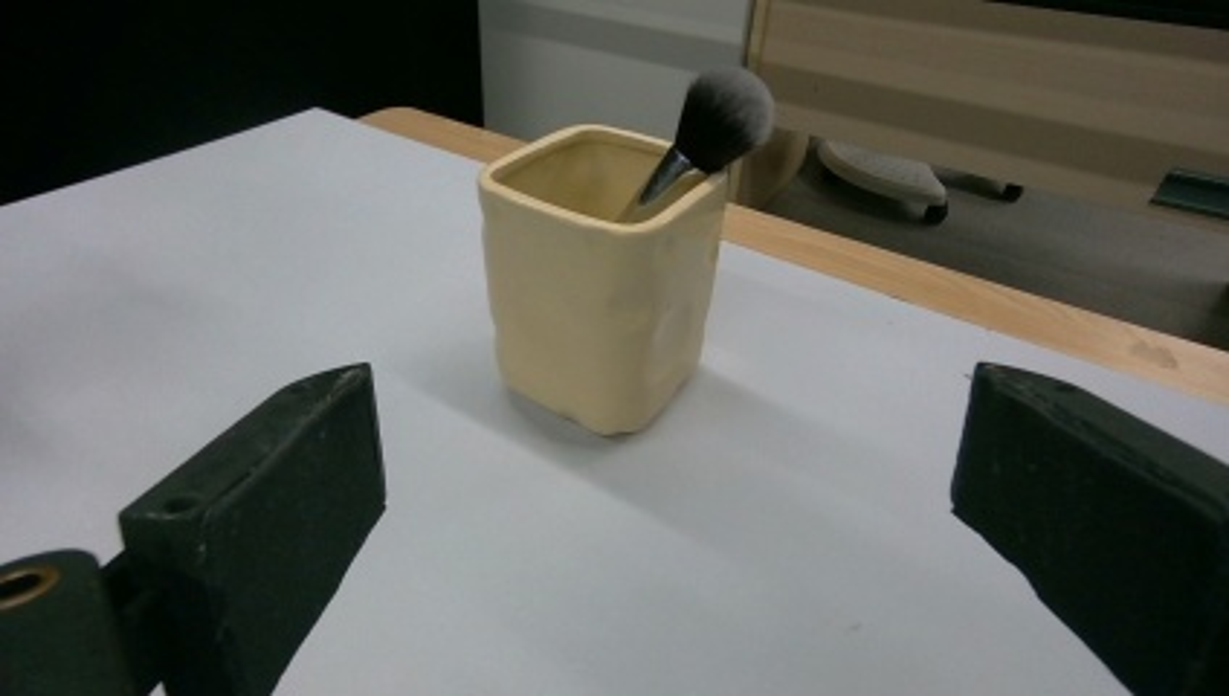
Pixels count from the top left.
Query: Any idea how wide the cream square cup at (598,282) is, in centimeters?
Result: approx. 9.9cm
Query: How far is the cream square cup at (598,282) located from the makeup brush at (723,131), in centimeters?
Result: approx. 7.5cm
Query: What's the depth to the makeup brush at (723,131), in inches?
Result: approx. 9.3in
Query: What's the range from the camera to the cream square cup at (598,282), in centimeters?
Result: approx. 22.8cm
